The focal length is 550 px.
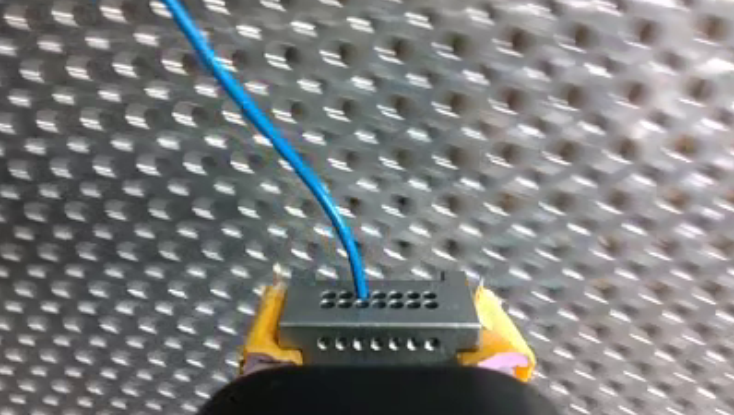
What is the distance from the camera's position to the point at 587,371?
0.784 ft

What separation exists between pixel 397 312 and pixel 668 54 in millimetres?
135

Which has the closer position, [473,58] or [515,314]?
[473,58]

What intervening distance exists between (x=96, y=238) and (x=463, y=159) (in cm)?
16.3

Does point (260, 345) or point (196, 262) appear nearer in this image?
point (260, 345)

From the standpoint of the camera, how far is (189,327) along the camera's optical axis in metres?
0.261

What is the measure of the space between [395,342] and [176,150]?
146 millimetres

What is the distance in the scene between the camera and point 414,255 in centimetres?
22.8

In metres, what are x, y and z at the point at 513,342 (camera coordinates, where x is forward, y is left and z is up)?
(0.116, -0.031, -0.028)

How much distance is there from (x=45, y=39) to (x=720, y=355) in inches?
11.59

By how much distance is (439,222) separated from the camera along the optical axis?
0.721ft

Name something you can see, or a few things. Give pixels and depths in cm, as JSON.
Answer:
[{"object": "shiny holey table", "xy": [605, 157], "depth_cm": 20.0}, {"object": "dark grey boxy connector", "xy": [378, 314], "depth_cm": 11.6}]

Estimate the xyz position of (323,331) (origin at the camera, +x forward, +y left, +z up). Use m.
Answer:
(0.114, 0.009, -0.026)

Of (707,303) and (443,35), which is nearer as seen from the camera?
(443,35)

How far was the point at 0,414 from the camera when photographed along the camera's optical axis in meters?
0.305

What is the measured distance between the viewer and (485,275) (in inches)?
8.94

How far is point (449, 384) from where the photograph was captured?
0.263 feet

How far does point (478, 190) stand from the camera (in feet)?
0.696
